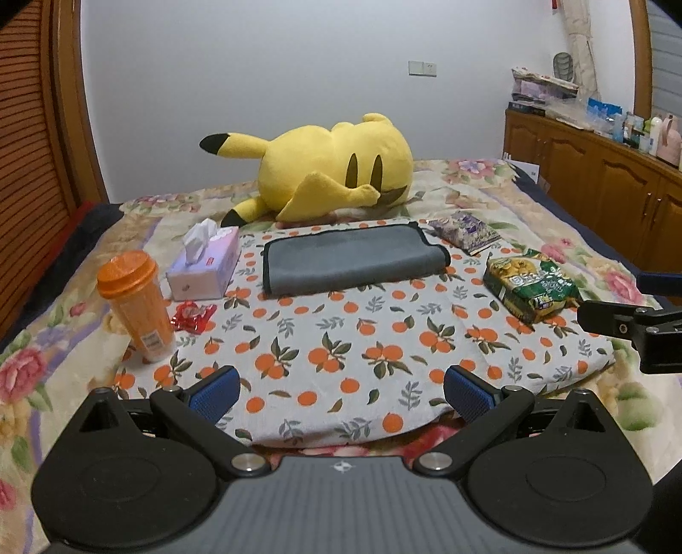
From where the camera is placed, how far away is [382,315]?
436mm

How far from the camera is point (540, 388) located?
32.3 cm

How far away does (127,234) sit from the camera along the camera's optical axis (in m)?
0.69

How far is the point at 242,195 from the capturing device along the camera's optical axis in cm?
93.9

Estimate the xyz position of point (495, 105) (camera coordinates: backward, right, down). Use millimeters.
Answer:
(-1597, 969, -1222)

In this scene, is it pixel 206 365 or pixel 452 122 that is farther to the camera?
pixel 452 122

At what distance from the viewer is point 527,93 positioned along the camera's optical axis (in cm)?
139.0

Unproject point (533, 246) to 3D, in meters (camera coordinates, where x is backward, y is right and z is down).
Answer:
(-0.629, 0.436, -0.113)

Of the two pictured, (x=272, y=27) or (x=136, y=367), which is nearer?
(x=136, y=367)

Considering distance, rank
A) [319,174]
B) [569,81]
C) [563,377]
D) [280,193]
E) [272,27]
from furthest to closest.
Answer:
[569,81] > [272,27] > [280,193] > [319,174] > [563,377]

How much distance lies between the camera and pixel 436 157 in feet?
5.87

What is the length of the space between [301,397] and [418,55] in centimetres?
188.1

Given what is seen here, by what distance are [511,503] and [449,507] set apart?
12 mm

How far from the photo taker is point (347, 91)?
1494 millimetres

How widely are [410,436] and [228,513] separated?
30.2 centimetres

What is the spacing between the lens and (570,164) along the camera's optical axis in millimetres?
1208

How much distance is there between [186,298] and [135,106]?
65.44 inches

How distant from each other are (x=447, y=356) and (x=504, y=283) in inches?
6.29

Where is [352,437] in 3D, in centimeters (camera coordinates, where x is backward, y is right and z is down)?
(-29.7, 0.8, 14.3)

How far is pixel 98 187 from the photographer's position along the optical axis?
1.42 meters

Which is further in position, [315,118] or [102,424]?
[315,118]

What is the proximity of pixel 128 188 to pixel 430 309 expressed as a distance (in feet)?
6.52

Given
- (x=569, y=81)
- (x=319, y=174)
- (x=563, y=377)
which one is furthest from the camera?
(x=569, y=81)
